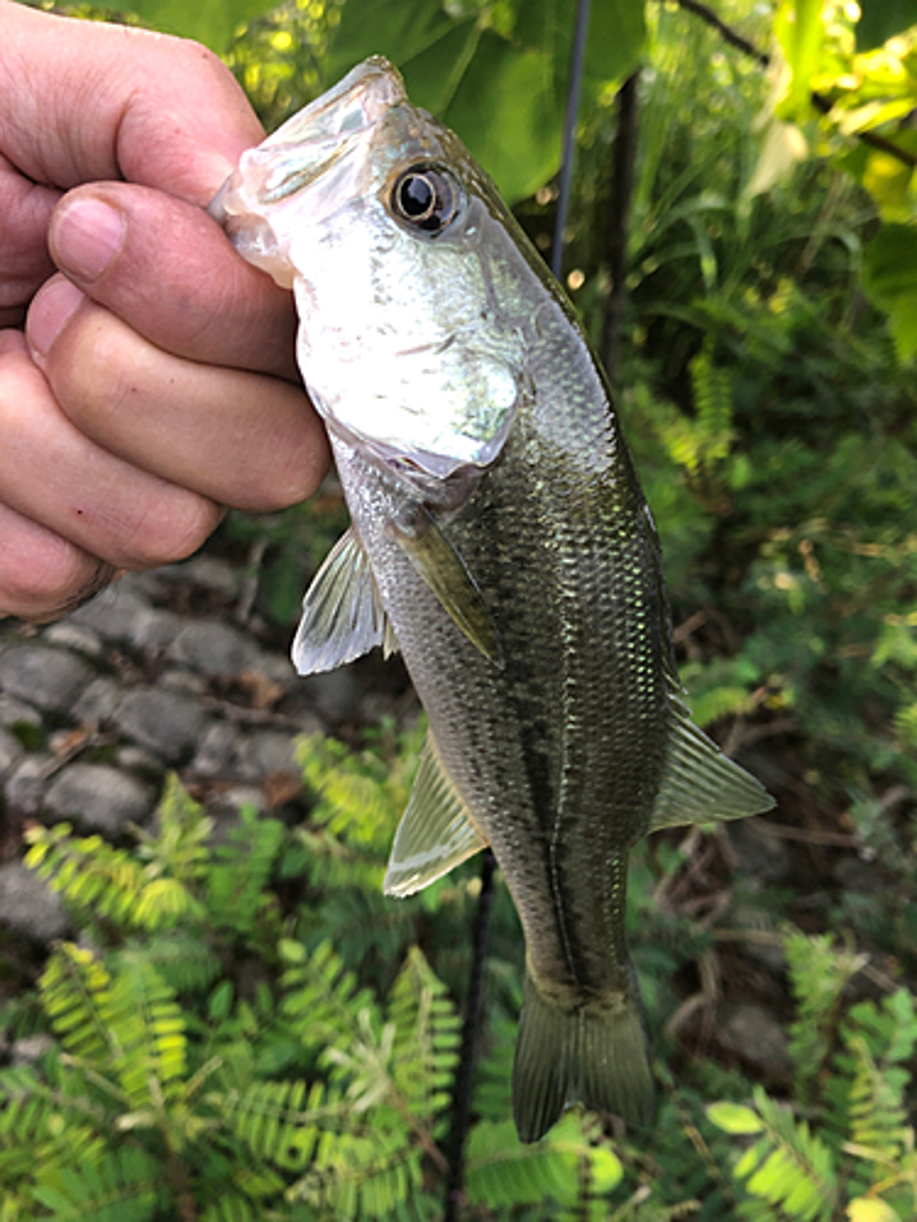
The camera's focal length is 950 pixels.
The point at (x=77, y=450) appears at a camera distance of 15.7 cm.
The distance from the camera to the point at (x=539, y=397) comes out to 14.6 cm.
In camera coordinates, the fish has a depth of 14.8 cm.
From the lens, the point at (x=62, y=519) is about 16.2 cm away.
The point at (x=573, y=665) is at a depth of 15.6 cm.
